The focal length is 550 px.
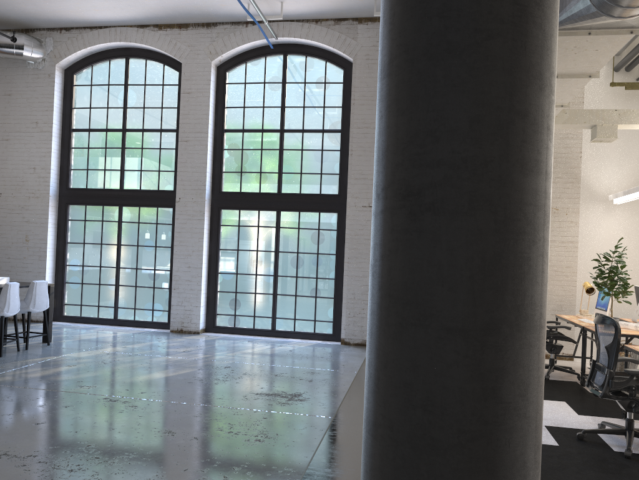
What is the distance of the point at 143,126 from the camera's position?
1018 cm

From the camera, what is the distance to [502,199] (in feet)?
4.75

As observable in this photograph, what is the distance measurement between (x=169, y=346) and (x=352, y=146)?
14.1 feet

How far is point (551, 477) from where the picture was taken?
3853mm

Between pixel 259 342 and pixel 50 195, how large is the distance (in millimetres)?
4845

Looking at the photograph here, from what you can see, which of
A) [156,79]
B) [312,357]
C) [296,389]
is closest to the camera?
[296,389]

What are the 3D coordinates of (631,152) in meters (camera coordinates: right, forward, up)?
(4.74, 8.41, 1.46)

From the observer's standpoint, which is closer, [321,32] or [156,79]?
[321,32]

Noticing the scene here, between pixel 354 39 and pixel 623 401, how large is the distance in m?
6.89

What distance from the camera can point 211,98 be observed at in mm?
9708

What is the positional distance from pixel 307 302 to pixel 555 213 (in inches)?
168

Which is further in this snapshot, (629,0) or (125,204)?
(125,204)

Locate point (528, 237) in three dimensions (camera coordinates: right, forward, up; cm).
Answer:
(56, 148, 3)

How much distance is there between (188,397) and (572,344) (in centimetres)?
601

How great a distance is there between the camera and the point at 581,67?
167 inches

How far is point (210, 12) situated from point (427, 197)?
8894 mm

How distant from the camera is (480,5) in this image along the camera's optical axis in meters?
1.45

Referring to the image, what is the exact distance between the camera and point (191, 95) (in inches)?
381

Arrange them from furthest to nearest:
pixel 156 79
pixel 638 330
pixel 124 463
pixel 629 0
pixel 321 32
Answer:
pixel 156 79 → pixel 321 32 → pixel 638 330 → pixel 124 463 → pixel 629 0

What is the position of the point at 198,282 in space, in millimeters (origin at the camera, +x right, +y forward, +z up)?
(-2110, 9621, -584)

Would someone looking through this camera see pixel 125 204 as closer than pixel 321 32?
No

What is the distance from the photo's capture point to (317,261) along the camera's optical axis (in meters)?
9.57

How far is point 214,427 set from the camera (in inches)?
183
